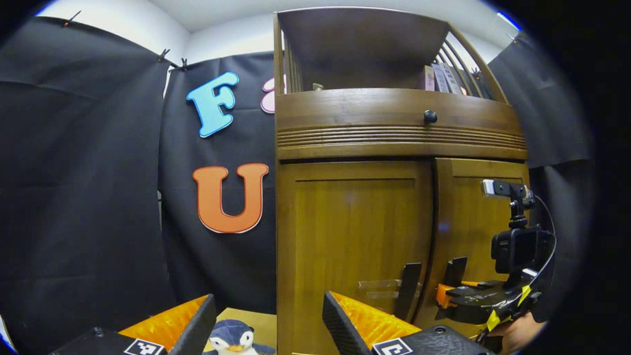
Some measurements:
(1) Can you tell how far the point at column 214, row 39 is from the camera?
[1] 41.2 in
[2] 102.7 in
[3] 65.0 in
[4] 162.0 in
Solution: [1]
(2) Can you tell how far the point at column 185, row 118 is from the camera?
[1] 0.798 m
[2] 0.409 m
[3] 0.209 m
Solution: [1]
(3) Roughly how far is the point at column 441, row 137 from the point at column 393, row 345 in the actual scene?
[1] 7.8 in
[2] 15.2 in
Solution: [2]
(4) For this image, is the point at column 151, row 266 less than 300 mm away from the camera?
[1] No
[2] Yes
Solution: [1]
